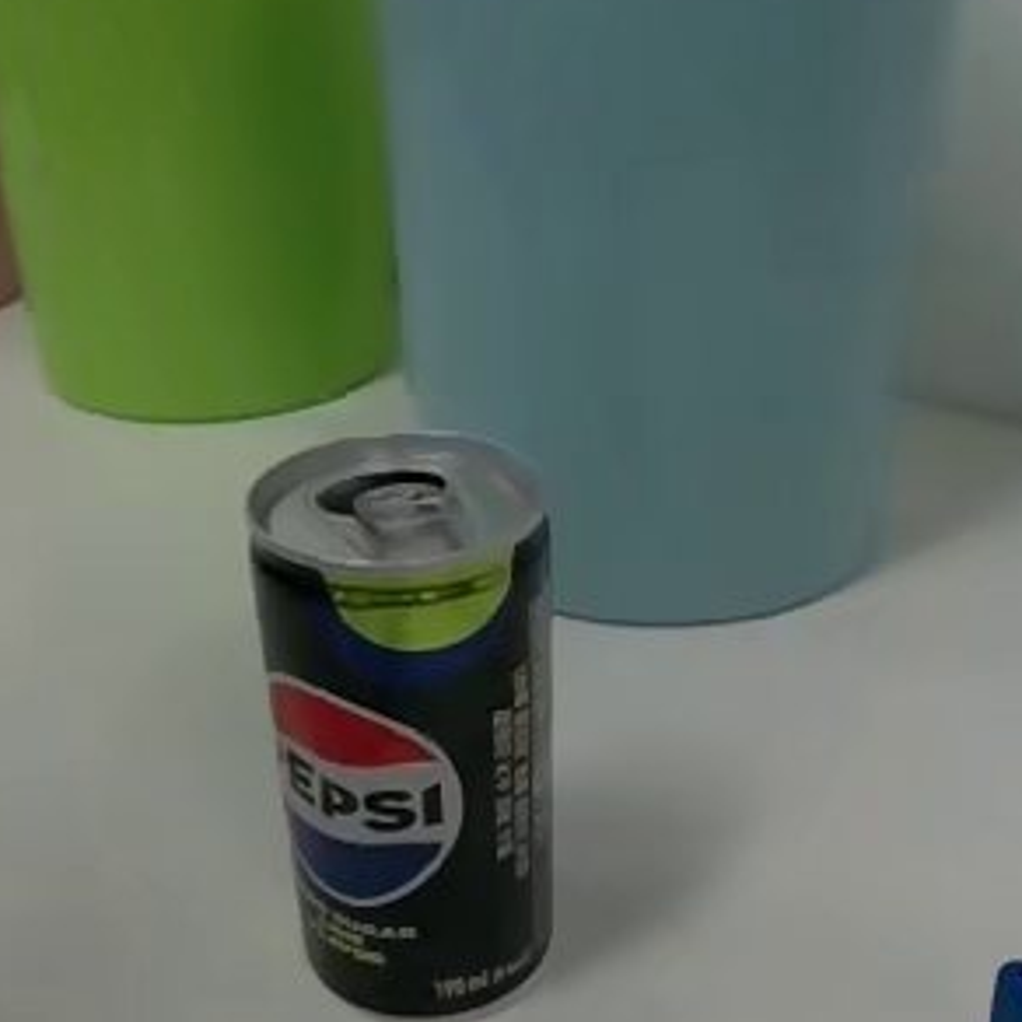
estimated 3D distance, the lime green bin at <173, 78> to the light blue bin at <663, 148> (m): 0.217
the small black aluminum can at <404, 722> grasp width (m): 0.050
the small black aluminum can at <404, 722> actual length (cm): 11.2
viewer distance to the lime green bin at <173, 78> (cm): 46.5
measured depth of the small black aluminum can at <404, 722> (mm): 233
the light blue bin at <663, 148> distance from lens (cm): 32.2
